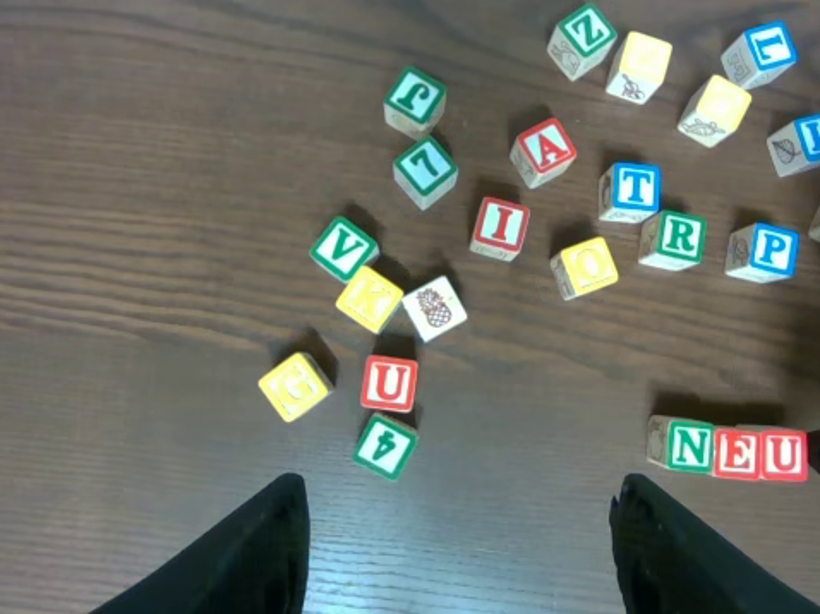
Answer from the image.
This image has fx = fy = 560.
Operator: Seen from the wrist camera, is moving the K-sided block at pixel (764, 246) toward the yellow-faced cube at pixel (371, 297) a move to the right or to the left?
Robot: left
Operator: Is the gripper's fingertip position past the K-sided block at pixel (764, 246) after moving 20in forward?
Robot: yep
